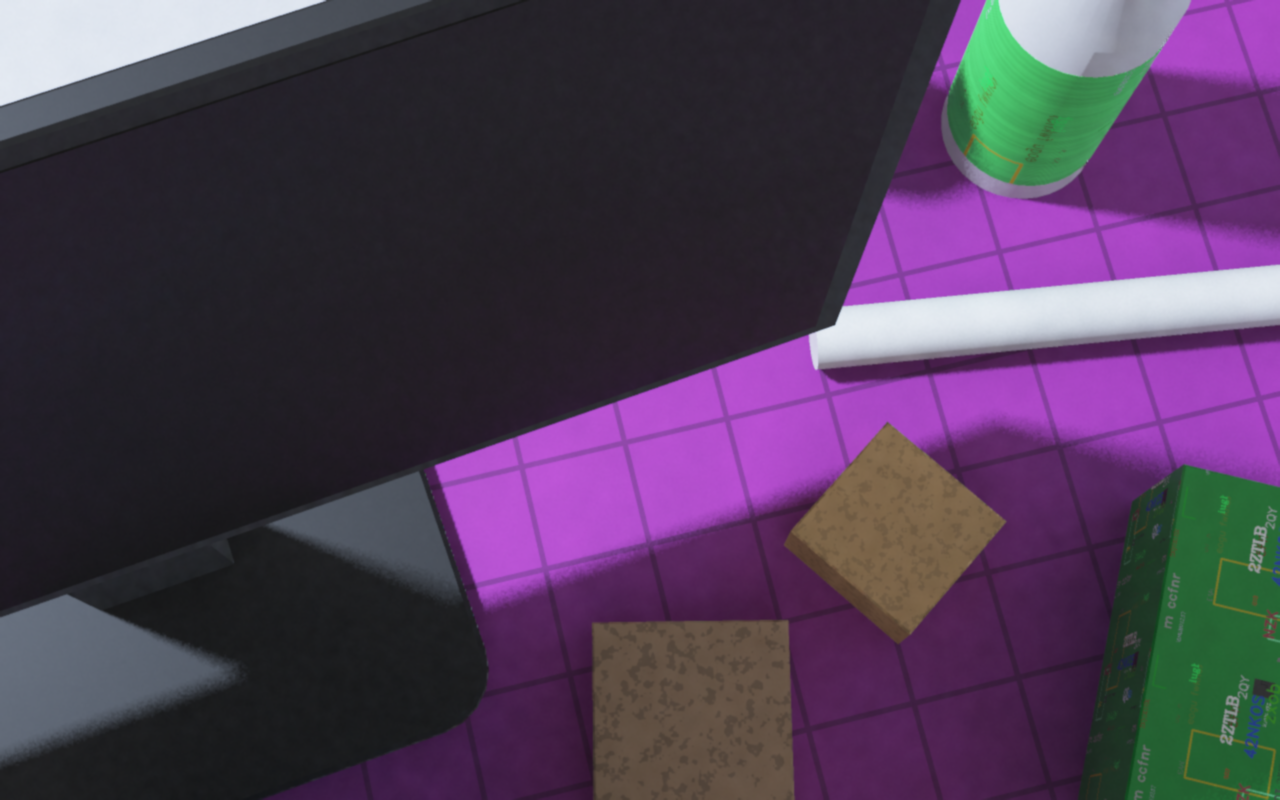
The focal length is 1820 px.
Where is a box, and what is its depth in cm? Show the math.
Pixel: (893, 533)
Opposite edges: (841, 593), (946, 471)
Apparent span = √((946 - 841)² + (593 - 471)²) = 161 px
True span ≈ 6.3 cm
Distance from the camera = focal length × true span / apparent span = 1820 × 6.3 / 161 = 71.2 cm
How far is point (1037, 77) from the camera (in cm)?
66.8
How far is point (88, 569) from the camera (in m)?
0.61
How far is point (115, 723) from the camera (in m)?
0.71
